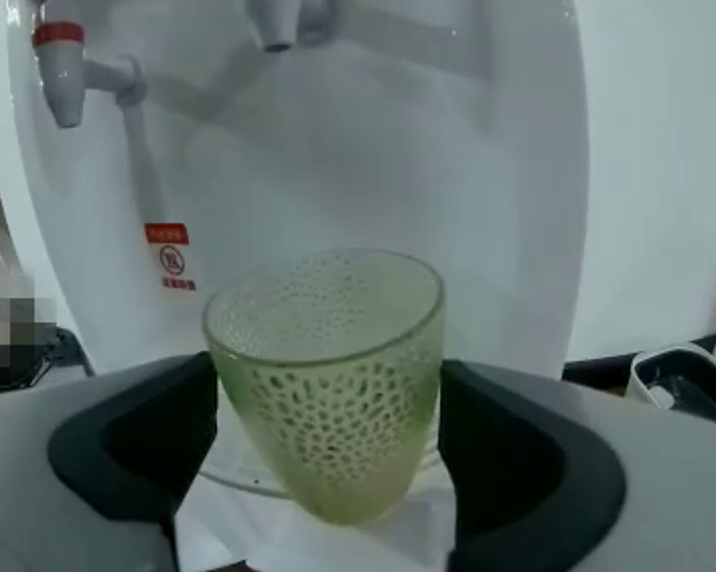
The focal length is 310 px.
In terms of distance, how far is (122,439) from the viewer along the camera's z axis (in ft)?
0.157

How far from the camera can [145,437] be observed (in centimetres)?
5.5

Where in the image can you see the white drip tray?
[313, 554]

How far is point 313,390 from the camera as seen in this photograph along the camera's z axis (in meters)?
0.068

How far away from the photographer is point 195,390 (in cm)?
7.4

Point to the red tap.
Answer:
(61, 69)

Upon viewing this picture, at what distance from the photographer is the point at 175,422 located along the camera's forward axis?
0.217 ft

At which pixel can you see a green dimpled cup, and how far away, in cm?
(325,384), 6.7 cm

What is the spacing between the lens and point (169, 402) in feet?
0.207
